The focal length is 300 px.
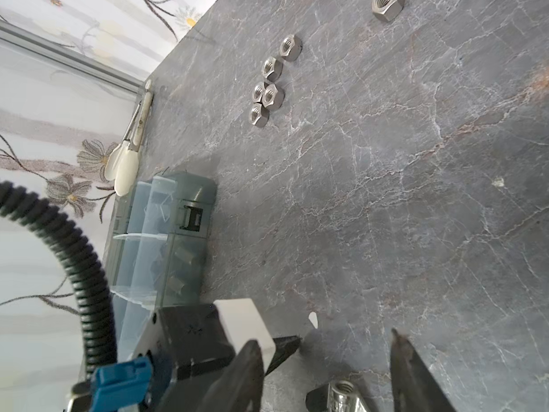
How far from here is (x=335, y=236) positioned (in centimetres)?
24.2

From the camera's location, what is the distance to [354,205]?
0.232m

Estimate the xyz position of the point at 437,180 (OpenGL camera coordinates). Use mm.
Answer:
(106, 15, -181)

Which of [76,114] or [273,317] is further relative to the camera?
[76,114]

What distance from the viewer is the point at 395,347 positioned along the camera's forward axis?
8.5cm

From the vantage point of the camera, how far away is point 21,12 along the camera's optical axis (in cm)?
70.7

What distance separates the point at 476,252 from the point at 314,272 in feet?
0.419

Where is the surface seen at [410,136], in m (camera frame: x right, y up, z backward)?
(0.098, 0.046, -0.201)

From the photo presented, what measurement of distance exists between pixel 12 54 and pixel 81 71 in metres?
0.120

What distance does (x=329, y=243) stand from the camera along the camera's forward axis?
24.6cm

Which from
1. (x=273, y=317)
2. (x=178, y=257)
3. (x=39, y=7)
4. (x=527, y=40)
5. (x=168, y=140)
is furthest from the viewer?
(x=39, y=7)

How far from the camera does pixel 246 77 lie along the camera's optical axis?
16.13 inches

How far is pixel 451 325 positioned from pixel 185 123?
497 millimetres

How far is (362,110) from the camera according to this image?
241 millimetres

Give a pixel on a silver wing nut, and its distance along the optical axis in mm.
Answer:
[342,396], 199 mm

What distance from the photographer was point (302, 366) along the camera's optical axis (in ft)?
0.814

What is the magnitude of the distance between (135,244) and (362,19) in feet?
1.317

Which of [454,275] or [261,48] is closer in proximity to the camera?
[454,275]
